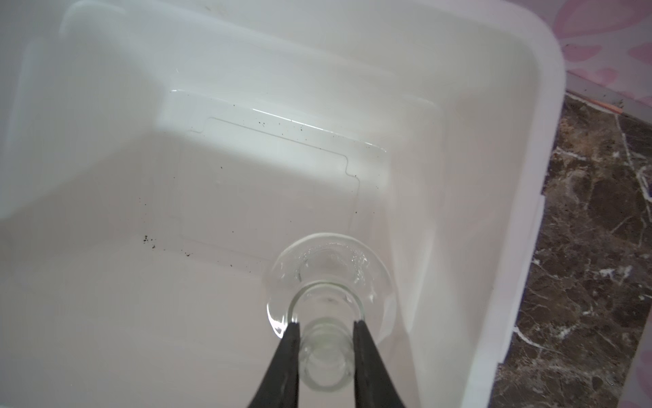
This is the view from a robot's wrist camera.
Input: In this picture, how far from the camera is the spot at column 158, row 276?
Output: 10.5 inches
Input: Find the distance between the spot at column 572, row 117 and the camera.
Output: 11.4 inches
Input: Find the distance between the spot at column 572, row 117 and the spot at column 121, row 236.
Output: 22.2 inches
